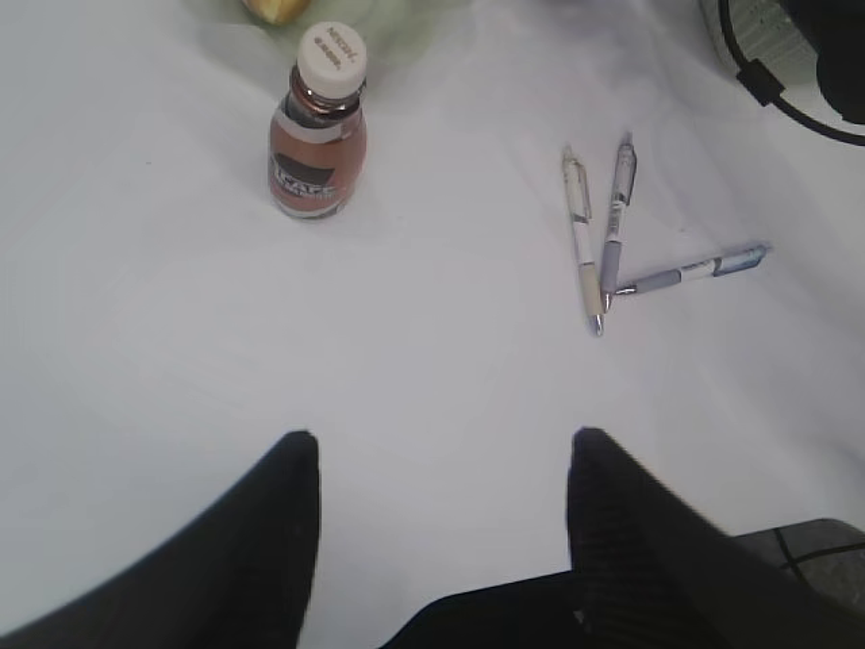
- lateral correction for the bottle @ <316, 127>: Left
- wrist image vertical delta from the gripper axis to the bottle @ <316, 127>: Up 0.034 m
